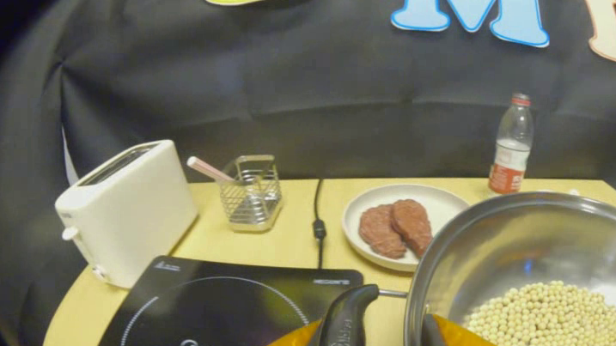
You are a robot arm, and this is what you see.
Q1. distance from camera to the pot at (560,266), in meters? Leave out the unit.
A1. 0.165

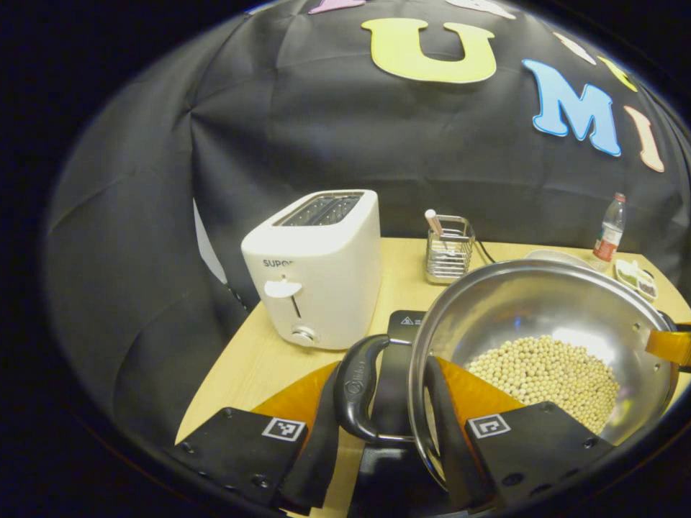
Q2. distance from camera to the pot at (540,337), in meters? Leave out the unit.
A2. 0.172

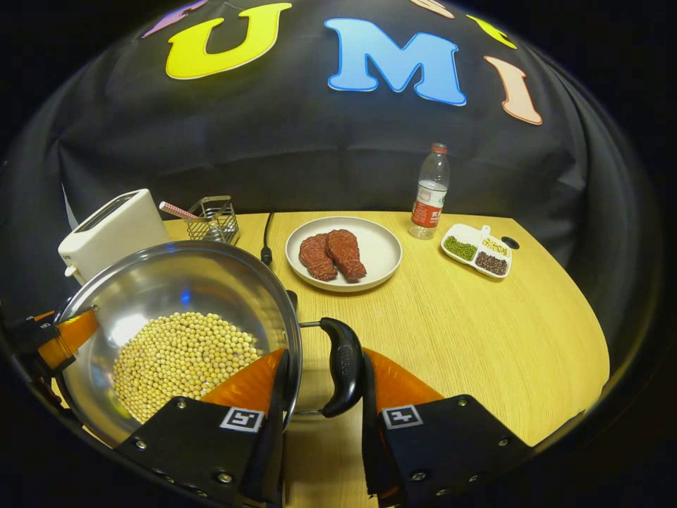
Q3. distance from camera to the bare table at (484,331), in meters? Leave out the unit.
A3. 0.272

